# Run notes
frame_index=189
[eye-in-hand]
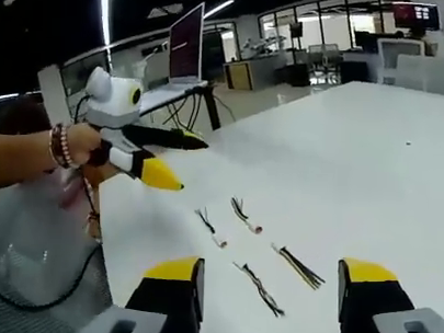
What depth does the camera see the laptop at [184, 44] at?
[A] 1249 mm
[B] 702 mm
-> B
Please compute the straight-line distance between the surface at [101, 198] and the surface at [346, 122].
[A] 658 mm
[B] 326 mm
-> A
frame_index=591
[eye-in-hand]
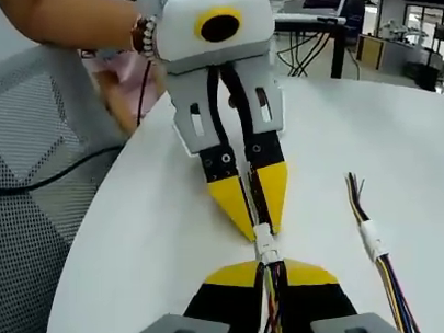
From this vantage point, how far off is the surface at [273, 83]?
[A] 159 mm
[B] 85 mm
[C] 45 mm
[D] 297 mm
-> A
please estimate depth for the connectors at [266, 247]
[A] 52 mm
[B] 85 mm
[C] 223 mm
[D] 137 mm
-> D
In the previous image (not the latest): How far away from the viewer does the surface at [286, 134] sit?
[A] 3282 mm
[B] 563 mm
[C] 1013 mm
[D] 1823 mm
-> B
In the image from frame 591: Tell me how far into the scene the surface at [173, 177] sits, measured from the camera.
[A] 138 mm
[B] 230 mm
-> B
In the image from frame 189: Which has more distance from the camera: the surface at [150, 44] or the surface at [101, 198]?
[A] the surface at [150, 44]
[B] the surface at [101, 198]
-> A
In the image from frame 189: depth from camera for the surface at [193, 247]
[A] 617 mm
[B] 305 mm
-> B
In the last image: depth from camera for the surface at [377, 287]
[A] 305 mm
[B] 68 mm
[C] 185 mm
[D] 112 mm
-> D
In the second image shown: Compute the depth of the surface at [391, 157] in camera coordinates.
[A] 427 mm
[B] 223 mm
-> B
